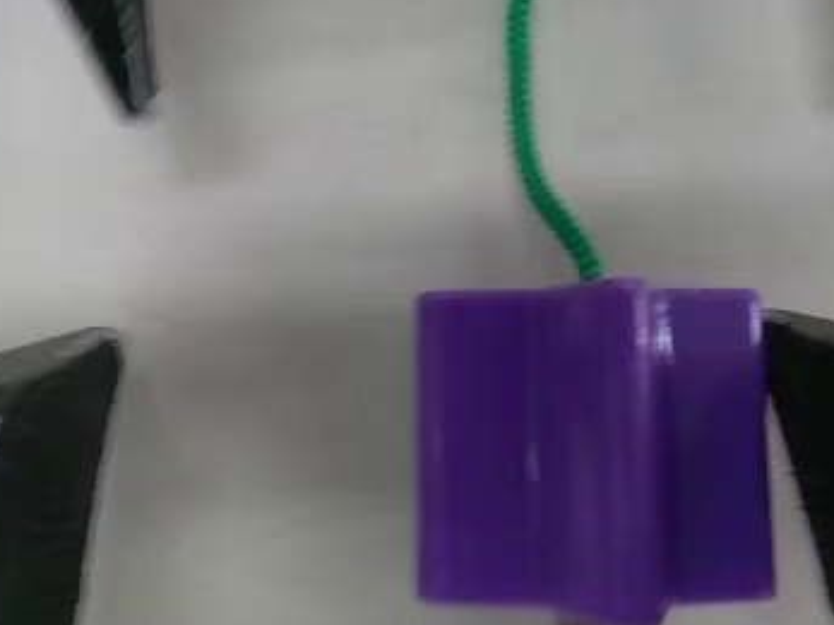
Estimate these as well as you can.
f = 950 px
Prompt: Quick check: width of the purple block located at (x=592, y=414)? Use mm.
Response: About 32 mm.

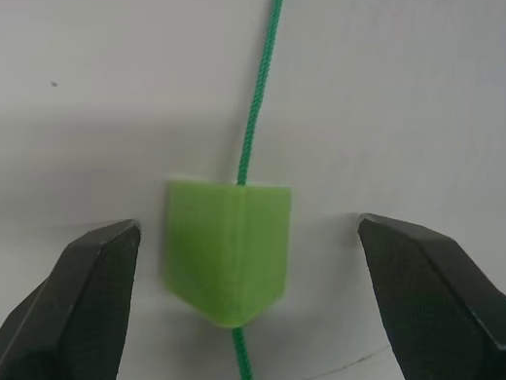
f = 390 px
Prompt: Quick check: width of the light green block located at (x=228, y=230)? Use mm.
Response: About 32 mm.

